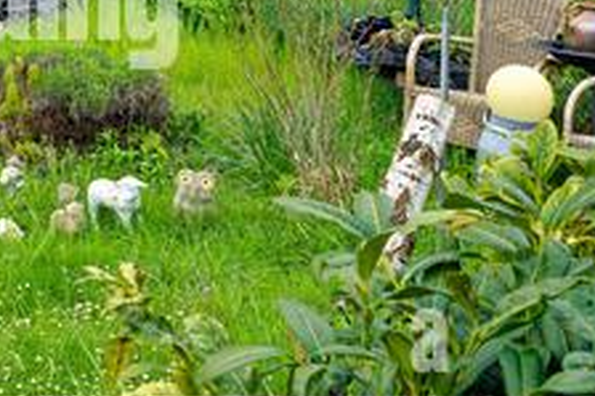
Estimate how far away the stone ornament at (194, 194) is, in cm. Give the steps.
Endpoints: (192, 169), (192, 215)
True size ~ 18.0 cm
Size in pixels = 215 - 169 = 46 px
Focal length ~ 1830 px
Depth = focal length * true size / size in pixels = 1830 * 18.0 / 46 = 716.1 cm
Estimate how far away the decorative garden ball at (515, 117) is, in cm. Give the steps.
Endpoints: (508, 64), (508, 153)
True size ~ 24.4 cm
Size in pixels = 153 - 64 = 89 px
Depth = focal length * true size / size in pixels = 1830 * 24.4 / 89 = 501.7 cm
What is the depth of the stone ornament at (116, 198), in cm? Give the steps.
Endpoints: (86, 200), (141, 200)
True size ~ 21.5 cm
Size in pixels = 141 - 86 = 55 px
Depth = focal length * true size / size in pixels = 1830 * 21.5 / 55 = 715.4 cm
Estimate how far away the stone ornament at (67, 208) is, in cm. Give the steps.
Endpoints: (68, 182), (68, 235)
True size ~ 20.2 cm
Size in pixels = 235 - 182 = 53 px
Depth = focal length * true size / size in pixels = 1830 * 20.2 / 53 = 697.5 cm
